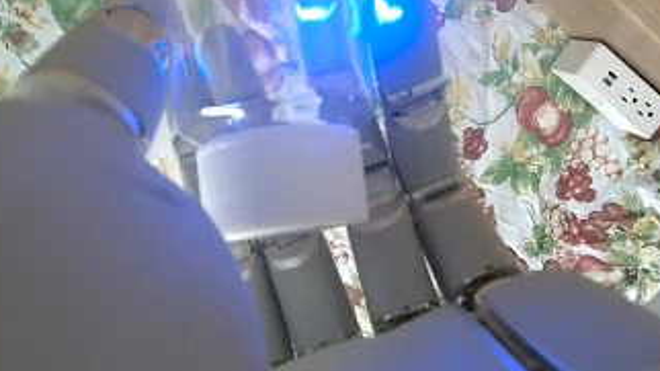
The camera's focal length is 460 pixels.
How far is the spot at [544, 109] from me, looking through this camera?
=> Roughly 65.7 centimetres
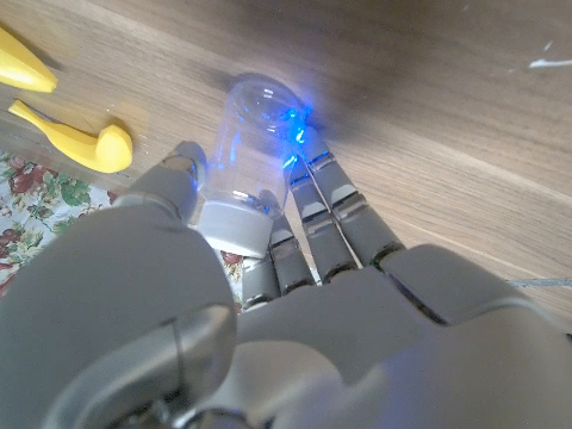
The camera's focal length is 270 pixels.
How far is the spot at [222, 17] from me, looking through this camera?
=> Roughly 11.8 centimetres
